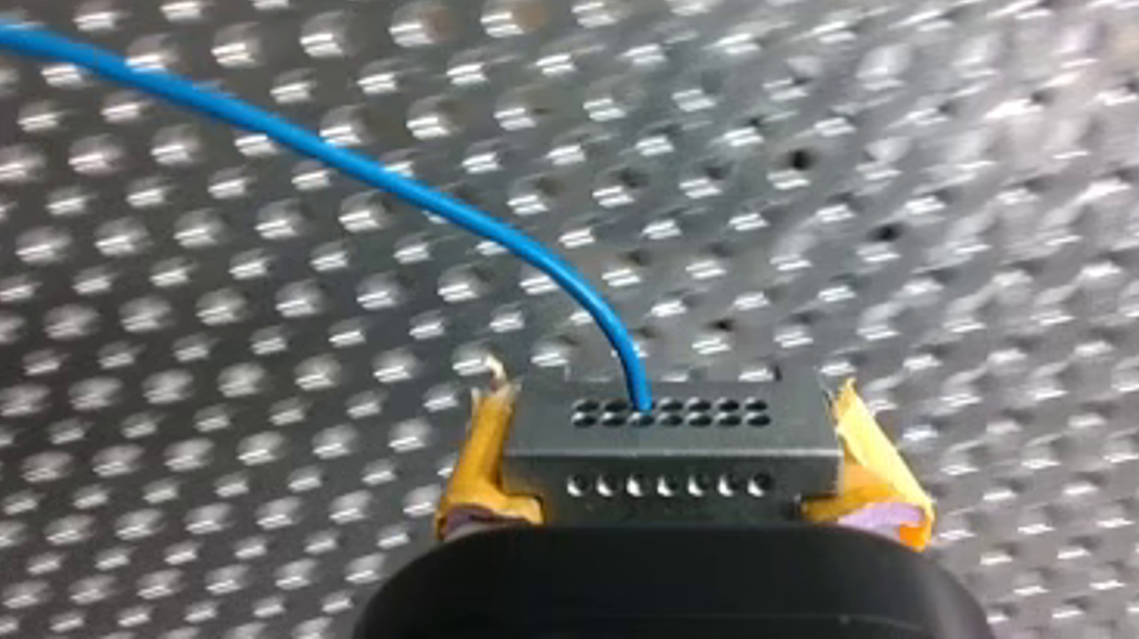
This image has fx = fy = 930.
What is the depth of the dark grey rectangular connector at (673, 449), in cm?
12.0
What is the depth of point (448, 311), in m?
0.23
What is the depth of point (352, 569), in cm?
26.1
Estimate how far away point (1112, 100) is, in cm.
20.5
